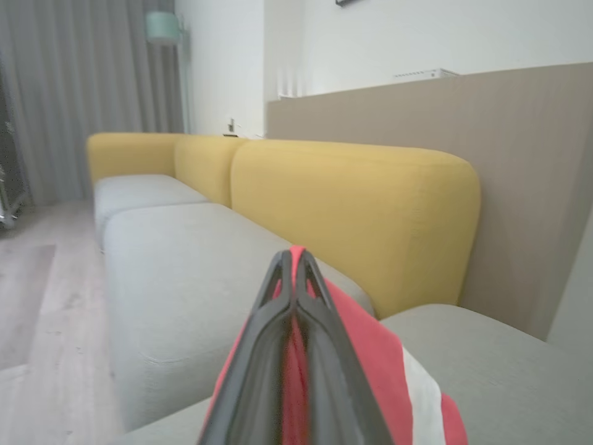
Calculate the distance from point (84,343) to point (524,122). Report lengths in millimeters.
approx 1485 mm

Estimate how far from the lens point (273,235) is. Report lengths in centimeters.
It's 110 cm away.

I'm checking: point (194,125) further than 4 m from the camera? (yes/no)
no

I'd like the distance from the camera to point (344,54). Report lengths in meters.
Looks like 1.61 m.

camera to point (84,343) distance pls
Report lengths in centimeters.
It's 99 cm away.

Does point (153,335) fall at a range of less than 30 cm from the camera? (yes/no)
no

